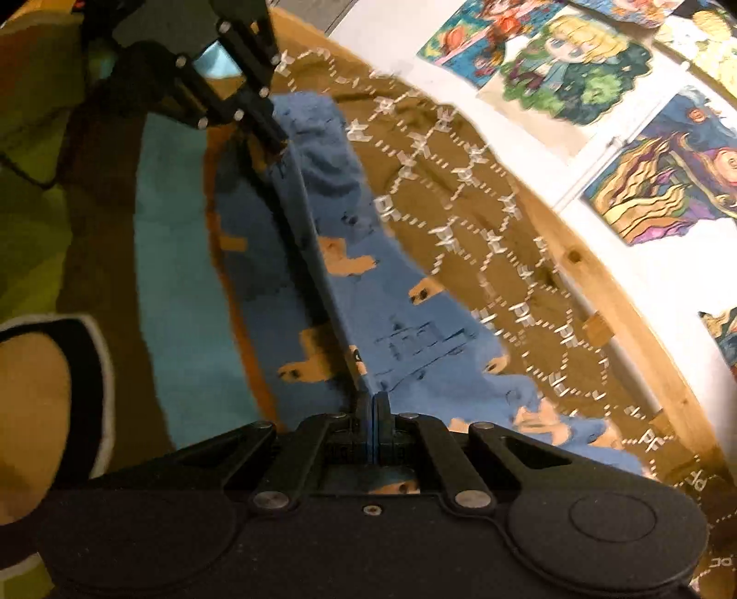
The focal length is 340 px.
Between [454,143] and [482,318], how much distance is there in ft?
0.921

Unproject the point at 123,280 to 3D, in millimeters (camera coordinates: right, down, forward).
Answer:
(-152, -23, 171)

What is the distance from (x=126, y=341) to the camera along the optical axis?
0.153 m

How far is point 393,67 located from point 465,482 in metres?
1.004

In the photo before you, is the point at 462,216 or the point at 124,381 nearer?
the point at 124,381

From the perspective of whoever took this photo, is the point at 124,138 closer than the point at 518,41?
Yes

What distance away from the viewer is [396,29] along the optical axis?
746 millimetres

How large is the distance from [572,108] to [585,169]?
13.4 centimetres

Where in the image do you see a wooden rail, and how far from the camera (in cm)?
(645, 332), 39.0 cm

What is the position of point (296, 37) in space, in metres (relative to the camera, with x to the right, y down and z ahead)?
(-0.119, -0.446, 0.403)

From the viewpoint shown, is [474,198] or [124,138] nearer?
[124,138]

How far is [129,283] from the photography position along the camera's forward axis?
0.175m

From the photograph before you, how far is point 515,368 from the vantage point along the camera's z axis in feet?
1.077

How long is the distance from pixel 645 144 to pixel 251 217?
638mm

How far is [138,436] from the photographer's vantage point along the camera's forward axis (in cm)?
13.0

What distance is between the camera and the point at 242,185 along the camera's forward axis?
0.263 m

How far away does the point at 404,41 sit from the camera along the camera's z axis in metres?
0.731

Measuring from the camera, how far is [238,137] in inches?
10.75
